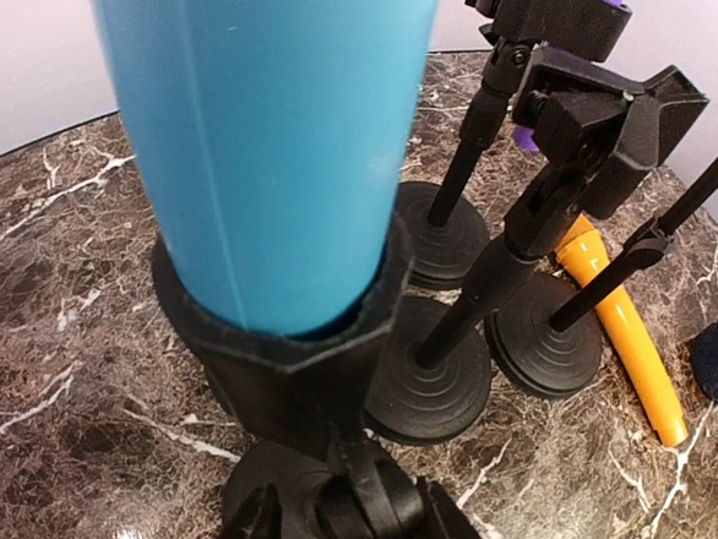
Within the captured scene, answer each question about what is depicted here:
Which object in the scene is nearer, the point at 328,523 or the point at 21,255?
the point at 328,523

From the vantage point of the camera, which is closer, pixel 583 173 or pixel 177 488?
pixel 583 173

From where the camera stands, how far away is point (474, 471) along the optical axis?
255 millimetres

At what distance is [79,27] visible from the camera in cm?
31.1

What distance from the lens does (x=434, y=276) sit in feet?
1.060

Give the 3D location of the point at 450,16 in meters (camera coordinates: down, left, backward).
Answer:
(-0.391, -0.145, -0.561)

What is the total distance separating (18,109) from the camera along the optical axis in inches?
13.05

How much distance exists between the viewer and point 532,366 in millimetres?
288

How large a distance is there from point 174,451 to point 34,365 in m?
0.126

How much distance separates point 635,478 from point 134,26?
0.393 m

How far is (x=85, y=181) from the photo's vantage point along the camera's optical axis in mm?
329

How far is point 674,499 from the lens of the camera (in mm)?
256

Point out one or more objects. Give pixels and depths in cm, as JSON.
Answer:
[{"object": "blue microphone", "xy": [262, 145], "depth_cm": 3.6}]

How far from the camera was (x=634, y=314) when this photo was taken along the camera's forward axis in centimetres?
31.2

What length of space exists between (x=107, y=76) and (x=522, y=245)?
45.6 cm

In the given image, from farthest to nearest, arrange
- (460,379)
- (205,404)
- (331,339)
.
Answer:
(460,379) > (205,404) > (331,339)

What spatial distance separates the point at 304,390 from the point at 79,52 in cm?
46.5

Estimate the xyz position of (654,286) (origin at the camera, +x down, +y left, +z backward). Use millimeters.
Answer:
(16, -330, -389)
